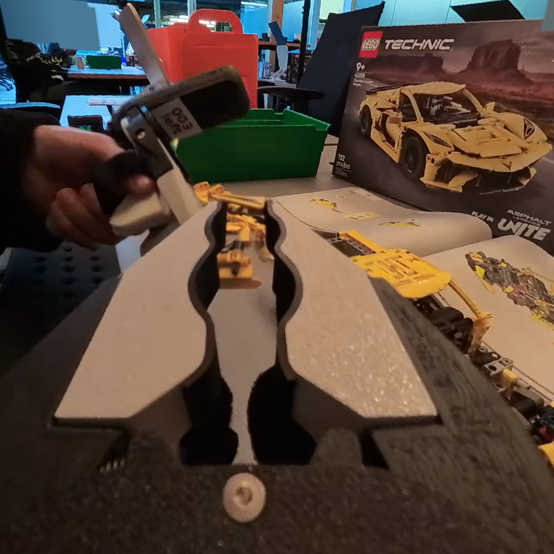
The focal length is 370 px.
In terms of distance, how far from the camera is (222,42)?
1021 mm

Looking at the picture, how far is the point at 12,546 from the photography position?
0.046m

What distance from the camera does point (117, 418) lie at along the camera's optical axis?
6.4cm

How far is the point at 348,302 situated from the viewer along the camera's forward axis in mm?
90

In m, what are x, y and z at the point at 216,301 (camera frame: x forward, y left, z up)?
(0.352, 0.060, -0.021)

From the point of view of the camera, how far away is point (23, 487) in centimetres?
5.5

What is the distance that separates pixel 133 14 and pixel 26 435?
111.2 centimetres

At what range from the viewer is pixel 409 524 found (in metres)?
0.052

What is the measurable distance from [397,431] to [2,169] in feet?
1.075

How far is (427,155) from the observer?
1.875 ft

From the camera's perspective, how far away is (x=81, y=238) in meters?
0.278

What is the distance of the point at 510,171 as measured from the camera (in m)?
0.492

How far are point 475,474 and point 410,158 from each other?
60.7 cm

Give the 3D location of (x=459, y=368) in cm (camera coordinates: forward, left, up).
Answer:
(7.7, -3.5, -1.7)

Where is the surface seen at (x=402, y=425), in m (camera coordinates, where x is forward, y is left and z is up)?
(0.067, -0.021, -0.024)
